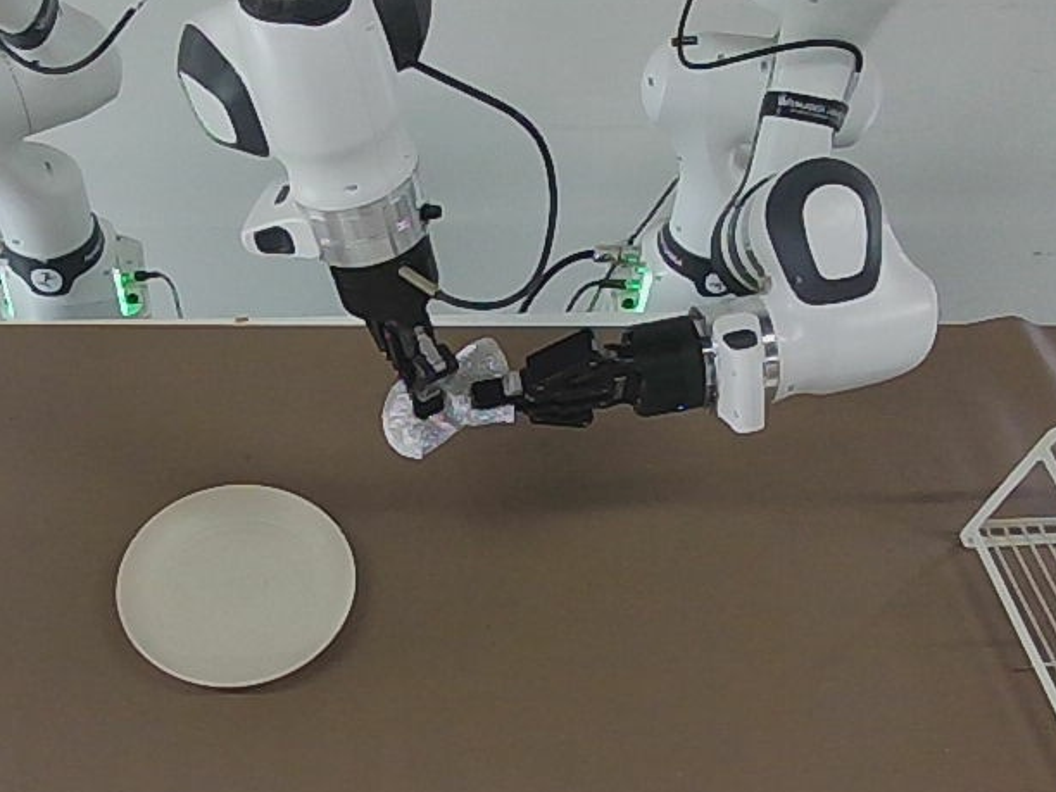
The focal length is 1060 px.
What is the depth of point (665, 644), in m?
1.009
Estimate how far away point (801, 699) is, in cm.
97.1
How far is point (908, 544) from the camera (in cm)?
107.9
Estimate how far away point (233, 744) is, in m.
0.941
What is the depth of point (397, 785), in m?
0.921
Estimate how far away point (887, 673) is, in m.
0.989
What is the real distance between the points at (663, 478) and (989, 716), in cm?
37.6
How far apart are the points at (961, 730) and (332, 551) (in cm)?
60.2
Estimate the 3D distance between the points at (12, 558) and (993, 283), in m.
1.938
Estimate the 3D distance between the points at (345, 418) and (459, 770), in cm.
42.1
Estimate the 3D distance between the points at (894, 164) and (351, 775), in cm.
155.3
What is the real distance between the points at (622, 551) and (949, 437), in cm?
41.1
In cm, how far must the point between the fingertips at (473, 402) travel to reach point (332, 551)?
25.9
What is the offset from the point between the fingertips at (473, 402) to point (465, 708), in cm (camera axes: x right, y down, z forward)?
0.2, 26.5, 11.4
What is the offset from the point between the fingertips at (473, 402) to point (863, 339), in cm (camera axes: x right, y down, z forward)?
28.5, -4.0, -6.2
